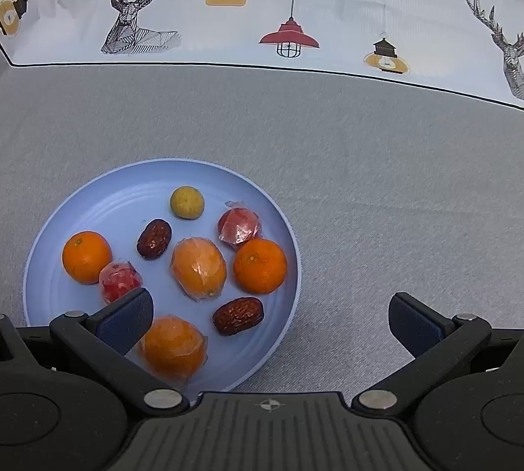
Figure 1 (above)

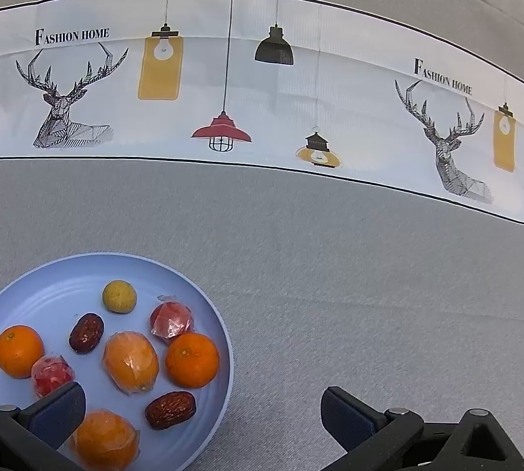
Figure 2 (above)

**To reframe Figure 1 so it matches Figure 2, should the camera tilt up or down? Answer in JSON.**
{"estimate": "up"}

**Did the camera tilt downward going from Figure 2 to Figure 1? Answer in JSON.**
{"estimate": "yes"}

